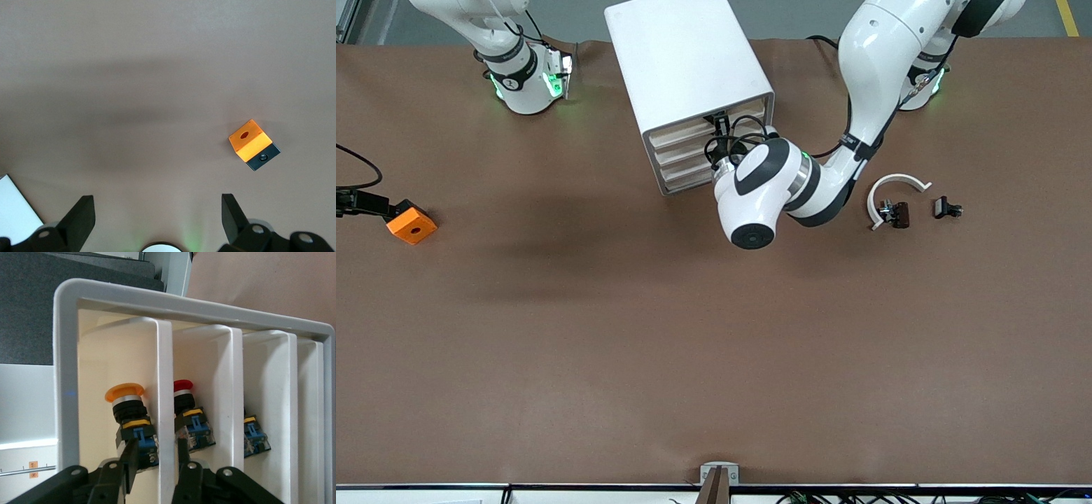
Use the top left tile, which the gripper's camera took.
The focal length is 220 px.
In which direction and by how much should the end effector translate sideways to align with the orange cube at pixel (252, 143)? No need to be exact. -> 18 cm to the right
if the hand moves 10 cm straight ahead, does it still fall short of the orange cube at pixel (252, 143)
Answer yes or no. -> Yes
